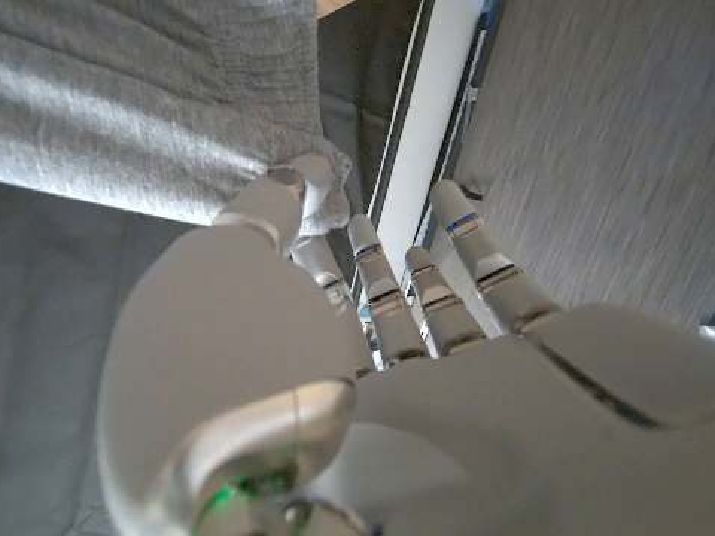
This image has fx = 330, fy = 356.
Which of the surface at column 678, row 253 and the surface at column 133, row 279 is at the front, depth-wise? surface at column 133, row 279
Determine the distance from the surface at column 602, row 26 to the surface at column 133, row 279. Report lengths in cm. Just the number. 178
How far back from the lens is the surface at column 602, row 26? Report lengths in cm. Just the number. 142
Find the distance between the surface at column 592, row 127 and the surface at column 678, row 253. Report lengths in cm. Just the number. 50
